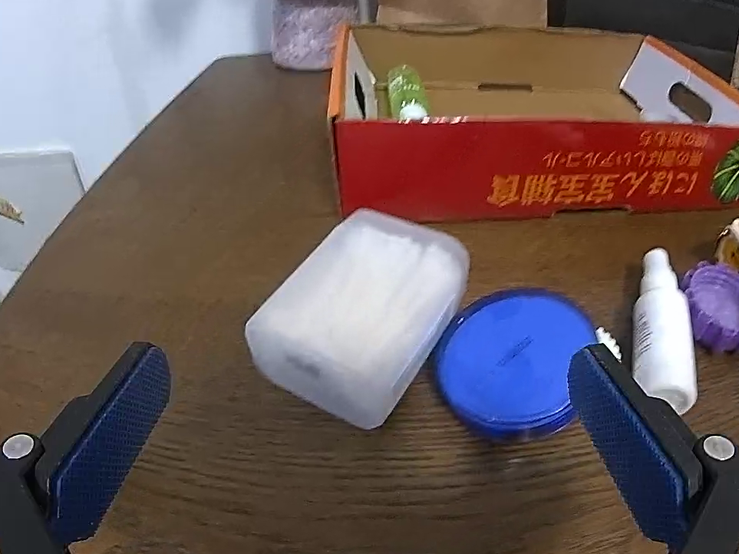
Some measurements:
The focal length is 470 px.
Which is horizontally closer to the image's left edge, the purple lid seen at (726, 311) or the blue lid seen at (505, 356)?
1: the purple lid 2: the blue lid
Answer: 2
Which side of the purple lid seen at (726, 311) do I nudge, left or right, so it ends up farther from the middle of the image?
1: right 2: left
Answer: 2
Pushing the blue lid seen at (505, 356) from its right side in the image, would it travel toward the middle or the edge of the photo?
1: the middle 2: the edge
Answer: 1
